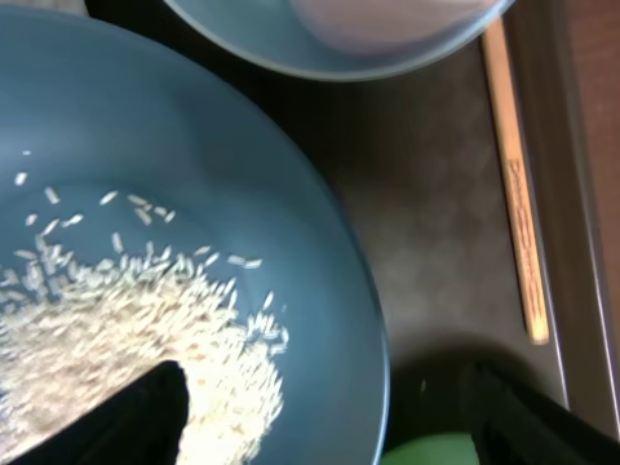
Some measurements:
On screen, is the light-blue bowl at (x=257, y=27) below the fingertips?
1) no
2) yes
1) no
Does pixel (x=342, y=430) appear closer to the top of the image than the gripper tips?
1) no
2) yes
1) no
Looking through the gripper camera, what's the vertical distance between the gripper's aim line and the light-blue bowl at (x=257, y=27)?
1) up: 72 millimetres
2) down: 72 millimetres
1) up: 72 millimetres
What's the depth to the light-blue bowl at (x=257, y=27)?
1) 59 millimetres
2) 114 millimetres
2) 114 millimetres
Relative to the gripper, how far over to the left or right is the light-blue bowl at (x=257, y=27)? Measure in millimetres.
Left: 17 millimetres.
